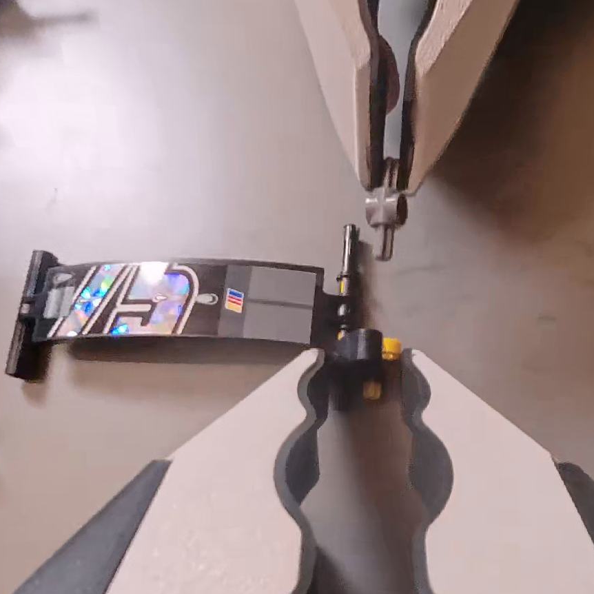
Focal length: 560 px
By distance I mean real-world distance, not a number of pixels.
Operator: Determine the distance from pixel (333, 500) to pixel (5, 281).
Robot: Measured in 3D, the distance from pixel (333, 500) to pixel (5, 281) is 5.0 inches.
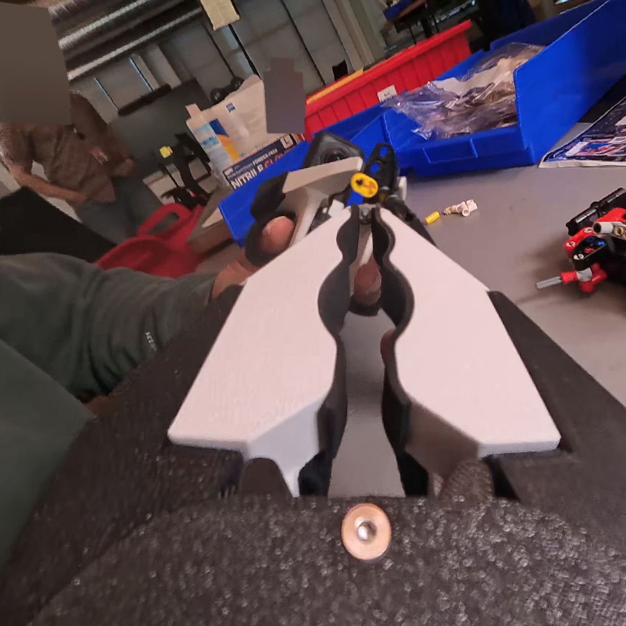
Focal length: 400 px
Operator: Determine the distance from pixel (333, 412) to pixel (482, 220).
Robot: Measured in 3D, the distance from pixel (333, 412) to pixel (482, 220) is 13.4 inches.
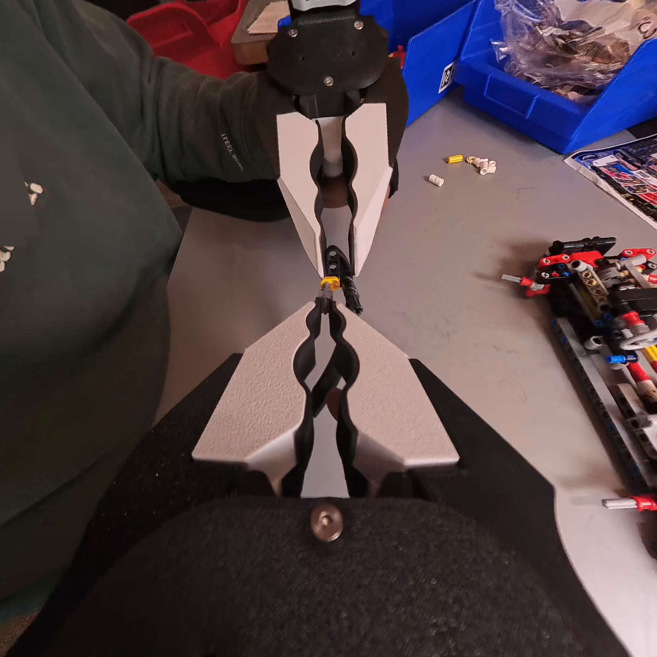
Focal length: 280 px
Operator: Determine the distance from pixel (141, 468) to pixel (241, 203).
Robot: Measured in 3D, the distance from pixel (141, 468) to pixel (241, 203) is 12.7 inches.
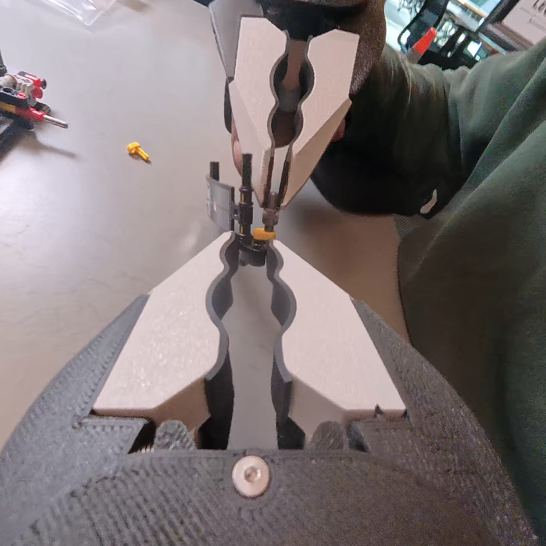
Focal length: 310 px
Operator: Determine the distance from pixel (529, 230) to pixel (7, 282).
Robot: Measured in 3D, the distance from pixel (529, 230) to pixel (7, 282) is 13.0 inches.
